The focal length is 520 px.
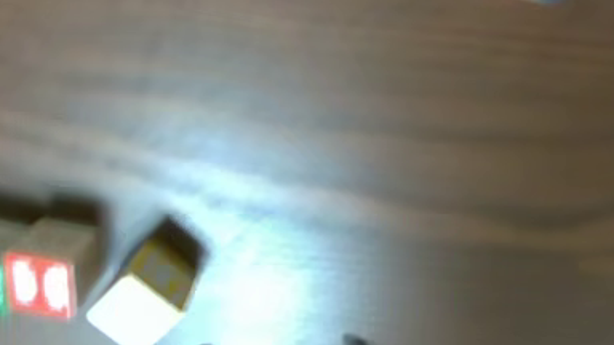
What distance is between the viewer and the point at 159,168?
0.22m

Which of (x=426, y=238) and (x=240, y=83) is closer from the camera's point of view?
(x=240, y=83)

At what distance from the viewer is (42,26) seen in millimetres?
198

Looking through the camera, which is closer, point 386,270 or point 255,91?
point 255,91

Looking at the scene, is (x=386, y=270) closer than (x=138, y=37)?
No

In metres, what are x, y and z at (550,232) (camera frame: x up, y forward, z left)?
(-0.024, 0.217, -0.098)

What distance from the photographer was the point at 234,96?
20.4cm

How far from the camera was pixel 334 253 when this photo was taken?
0.23m

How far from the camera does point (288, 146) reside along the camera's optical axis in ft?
0.69

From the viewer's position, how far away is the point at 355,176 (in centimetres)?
21.3

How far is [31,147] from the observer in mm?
219

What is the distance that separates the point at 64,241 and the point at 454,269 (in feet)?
0.56

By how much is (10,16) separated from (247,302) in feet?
0.52

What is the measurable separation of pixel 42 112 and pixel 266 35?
10.1 cm

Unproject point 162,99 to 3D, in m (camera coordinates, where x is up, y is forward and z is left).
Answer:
(0.029, 0.206, 0.058)

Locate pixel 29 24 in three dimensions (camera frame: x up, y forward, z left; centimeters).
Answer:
(5.8, 19.8, 10.9)

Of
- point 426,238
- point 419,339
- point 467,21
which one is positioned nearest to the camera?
point 467,21

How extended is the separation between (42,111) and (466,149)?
0.570ft

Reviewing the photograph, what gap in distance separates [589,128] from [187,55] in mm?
152

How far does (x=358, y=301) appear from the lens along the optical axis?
0.24 m

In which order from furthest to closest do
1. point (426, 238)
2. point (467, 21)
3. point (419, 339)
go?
point (419, 339) → point (426, 238) → point (467, 21)

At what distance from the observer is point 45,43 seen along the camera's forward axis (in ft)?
0.66

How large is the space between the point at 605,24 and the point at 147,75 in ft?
0.54
